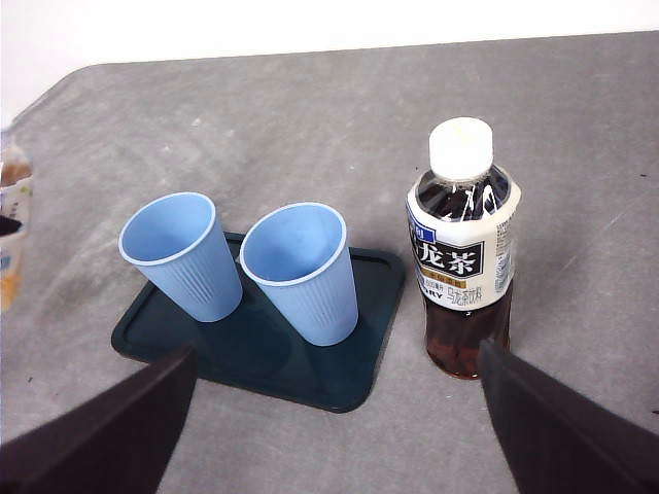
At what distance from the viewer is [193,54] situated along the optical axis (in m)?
0.844

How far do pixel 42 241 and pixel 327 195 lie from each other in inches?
14.44

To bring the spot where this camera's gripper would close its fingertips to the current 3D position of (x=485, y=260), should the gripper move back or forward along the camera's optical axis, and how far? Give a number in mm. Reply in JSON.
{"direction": "forward", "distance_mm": 130}

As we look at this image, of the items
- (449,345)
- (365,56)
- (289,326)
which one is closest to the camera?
(449,345)

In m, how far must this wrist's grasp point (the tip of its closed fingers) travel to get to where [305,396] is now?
0.265

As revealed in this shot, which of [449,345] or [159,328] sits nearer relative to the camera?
[449,345]

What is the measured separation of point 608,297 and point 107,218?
556mm

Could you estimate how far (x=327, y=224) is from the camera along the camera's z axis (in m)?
0.366

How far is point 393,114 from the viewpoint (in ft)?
1.988

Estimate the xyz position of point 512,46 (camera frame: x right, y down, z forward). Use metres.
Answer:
(0.243, -0.277, 0.649)

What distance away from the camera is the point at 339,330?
38.5 cm

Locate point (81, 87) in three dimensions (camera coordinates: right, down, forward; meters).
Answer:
(-0.473, -0.292, 0.862)

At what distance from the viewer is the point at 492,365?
0.363 feet

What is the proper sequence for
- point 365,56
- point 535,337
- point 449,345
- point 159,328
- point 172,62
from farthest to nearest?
point 172,62 → point 365,56 → point 159,328 → point 535,337 → point 449,345

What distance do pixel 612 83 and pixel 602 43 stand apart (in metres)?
0.093

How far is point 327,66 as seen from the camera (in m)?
0.724

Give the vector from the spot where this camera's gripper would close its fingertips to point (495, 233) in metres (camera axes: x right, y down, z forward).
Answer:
(0.081, -0.036, 0.117)

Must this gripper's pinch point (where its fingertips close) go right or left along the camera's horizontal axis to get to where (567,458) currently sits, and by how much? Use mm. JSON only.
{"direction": "right", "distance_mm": 40}

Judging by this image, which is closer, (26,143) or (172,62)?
(26,143)

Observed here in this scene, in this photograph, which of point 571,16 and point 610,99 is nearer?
point 610,99

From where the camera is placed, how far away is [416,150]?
1.802 feet

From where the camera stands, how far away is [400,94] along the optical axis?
0.633 meters

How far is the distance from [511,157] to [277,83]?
1.271 feet

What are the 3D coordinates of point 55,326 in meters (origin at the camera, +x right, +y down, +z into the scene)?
(-0.293, 0.085, 0.484)

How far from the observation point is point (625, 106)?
521 mm

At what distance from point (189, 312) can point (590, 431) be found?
0.394 metres

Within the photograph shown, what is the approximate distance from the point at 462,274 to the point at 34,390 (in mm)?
413
